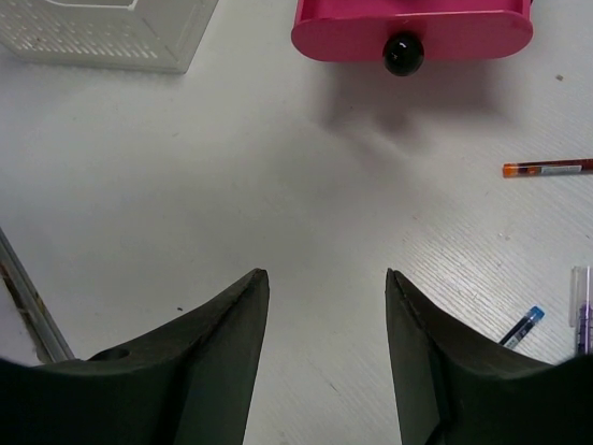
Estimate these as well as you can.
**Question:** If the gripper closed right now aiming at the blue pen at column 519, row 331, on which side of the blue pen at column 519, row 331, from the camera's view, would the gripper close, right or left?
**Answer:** left

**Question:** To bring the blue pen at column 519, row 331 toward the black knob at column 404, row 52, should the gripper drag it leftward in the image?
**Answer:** yes

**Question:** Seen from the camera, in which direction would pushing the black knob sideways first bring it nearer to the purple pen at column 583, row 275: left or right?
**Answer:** right

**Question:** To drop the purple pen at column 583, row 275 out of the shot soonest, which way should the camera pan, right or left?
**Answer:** left

